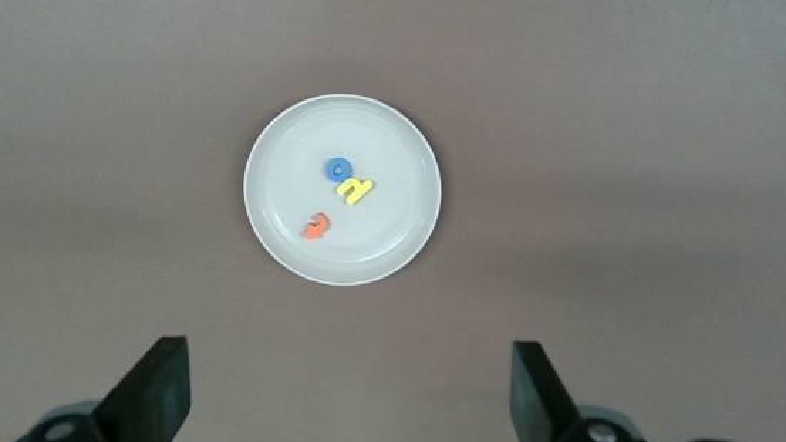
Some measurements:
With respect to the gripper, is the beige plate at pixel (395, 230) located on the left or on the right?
right
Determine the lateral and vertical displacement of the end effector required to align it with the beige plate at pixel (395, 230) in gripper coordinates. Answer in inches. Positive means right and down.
(0.8, 2.7)
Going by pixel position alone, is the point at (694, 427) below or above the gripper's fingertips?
below
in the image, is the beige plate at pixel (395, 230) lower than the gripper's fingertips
no
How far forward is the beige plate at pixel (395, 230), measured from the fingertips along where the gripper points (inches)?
16.1
